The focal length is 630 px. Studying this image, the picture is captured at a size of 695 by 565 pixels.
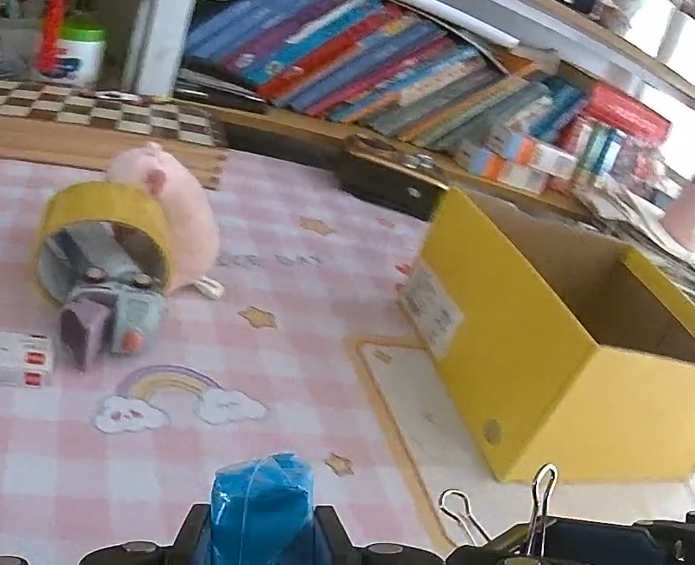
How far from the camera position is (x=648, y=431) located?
418 millimetres

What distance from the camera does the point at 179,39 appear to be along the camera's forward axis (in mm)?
677

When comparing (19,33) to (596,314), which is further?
(19,33)

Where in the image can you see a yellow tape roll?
(102, 238)

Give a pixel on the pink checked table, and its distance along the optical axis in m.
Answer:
(13, 452), 0.275 m

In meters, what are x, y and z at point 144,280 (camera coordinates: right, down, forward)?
(-0.123, -0.003, 0.372)

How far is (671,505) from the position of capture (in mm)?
452

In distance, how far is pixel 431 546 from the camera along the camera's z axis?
32.8cm

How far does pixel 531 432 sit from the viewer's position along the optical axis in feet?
1.241

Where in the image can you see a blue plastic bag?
[263, 562]

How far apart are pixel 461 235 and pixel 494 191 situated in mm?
467

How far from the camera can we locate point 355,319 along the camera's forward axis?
509mm

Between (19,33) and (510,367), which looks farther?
(19,33)

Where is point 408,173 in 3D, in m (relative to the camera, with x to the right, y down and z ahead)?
(0.073, -0.130, 0.744)

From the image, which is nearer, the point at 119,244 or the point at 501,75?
the point at 119,244

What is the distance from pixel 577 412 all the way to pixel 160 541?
0.261m

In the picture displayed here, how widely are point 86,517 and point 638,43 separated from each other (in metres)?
0.931

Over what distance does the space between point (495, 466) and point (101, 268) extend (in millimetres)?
288

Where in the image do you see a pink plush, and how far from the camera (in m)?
(173, 204), 0.411 m

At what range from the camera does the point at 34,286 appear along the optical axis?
397mm

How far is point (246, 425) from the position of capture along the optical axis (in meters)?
0.358

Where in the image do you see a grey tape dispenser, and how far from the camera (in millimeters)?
(114, 318), 352 millimeters
